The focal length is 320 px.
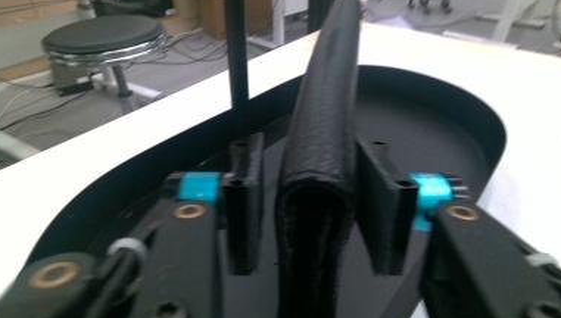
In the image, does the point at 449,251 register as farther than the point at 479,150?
No

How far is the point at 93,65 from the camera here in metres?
0.800

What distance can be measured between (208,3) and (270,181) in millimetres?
2441

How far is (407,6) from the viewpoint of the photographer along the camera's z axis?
307.0 centimetres

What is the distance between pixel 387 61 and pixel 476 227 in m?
0.341

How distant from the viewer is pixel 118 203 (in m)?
0.174

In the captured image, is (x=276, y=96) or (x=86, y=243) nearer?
(x=86, y=243)

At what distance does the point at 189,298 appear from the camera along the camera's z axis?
0.050 m

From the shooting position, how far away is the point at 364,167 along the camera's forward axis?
95mm

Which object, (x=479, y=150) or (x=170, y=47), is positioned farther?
(x=170, y=47)

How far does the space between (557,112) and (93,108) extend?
69.75 inches

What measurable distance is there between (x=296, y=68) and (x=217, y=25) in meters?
2.158

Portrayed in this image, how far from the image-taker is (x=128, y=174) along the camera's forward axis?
0.176 metres

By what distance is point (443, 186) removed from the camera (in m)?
0.085

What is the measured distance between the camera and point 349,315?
144mm

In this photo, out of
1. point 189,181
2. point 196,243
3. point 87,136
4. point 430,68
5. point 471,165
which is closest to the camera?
point 196,243

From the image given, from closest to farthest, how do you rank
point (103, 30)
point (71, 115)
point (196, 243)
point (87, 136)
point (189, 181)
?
point (196, 243) → point (189, 181) → point (87, 136) → point (103, 30) → point (71, 115)

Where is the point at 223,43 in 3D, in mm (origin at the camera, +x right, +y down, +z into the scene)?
(-415, -835, 2304)

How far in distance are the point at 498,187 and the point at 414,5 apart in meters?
3.488

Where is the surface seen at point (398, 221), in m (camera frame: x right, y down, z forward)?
(0.029, 0.016, 0.079)

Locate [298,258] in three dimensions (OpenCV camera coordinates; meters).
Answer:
(0.005, 0.027, 0.088)

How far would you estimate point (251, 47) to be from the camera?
2.185 meters

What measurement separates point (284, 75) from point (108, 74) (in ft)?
5.168
